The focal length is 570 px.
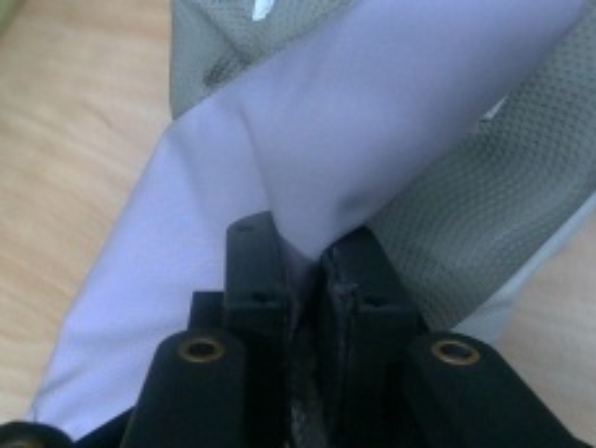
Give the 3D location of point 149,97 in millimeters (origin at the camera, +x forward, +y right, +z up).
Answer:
(231, -62, 52)

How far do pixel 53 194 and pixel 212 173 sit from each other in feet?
0.483

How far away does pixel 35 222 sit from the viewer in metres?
0.213

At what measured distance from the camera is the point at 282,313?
0.248 feet

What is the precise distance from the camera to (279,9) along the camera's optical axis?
0.117m

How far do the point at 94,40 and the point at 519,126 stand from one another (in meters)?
0.202

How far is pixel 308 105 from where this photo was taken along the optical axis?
0.274ft

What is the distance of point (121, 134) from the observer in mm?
226

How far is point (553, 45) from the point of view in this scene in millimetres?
78

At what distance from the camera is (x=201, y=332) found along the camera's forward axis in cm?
7.4

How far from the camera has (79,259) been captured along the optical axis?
0.206 metres

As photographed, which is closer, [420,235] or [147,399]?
[147,399]

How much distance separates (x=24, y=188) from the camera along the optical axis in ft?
0.721

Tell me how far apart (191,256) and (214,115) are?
2.4 cm

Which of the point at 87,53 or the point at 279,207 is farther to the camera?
the point at 87,53

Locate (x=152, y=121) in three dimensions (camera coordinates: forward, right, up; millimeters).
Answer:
(227, -60, 42)

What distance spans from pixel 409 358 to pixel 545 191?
4.7cm

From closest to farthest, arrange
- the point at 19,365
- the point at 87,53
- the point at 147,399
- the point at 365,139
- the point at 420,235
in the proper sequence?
the point at 147,399 → the point at 365,139 → the point at 420,235 → the point at 19,365 → the point at 87,53

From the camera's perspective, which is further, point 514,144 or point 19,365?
point 19,365

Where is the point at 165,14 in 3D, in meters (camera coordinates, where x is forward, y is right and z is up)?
(0.247, -0.059, 0.093)

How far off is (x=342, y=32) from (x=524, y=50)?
2.4 cm

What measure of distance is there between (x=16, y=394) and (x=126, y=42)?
15.2cm

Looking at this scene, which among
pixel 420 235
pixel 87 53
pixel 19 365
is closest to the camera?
pixel 420 235
